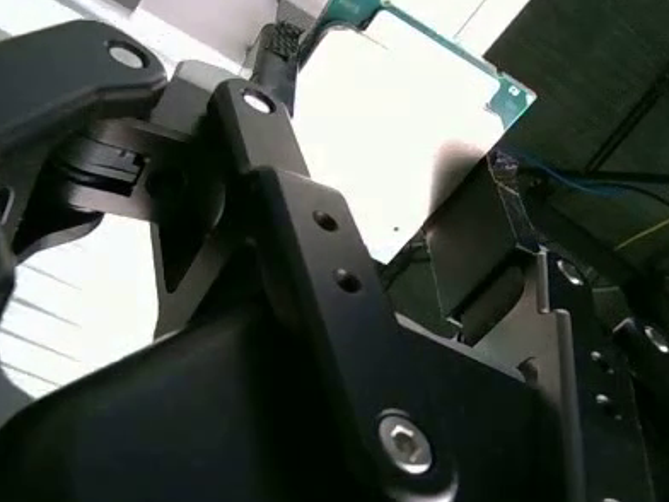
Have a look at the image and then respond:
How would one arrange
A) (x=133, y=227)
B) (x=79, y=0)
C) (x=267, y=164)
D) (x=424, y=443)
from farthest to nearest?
(x=133, y=227) > (x=79, y=0) > (x=267, y=164) > (x=424, y=443)

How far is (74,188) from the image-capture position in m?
0.110

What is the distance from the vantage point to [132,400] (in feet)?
0.218

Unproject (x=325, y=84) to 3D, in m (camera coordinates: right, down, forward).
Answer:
(-0.002, -0.035, 0.145)

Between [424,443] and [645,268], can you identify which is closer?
[424,443]

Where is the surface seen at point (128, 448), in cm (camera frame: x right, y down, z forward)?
(-1.9, 1.8, 6.2)

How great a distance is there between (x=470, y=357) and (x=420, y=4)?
0.311 metres

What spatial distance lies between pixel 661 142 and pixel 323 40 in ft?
4.501

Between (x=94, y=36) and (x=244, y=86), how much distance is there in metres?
0.026

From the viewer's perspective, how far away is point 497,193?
0.501ft

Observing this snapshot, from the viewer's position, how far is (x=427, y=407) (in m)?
0.075

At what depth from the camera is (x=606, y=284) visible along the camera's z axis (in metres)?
1.532

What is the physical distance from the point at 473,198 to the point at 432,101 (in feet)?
0.082

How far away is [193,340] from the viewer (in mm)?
77

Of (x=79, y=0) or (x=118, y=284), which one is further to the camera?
(x=118, y=284)

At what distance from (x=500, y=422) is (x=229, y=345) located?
0.039 m

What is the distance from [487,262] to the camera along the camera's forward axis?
0.145m

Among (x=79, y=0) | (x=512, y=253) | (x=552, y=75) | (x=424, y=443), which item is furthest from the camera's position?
(x=552, y=75)

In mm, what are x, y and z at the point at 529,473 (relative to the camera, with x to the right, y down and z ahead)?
(25, 29, 87)

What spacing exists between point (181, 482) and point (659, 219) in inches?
62.78

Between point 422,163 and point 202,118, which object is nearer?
point 202,118

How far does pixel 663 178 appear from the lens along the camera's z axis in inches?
45.37

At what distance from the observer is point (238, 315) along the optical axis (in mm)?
84
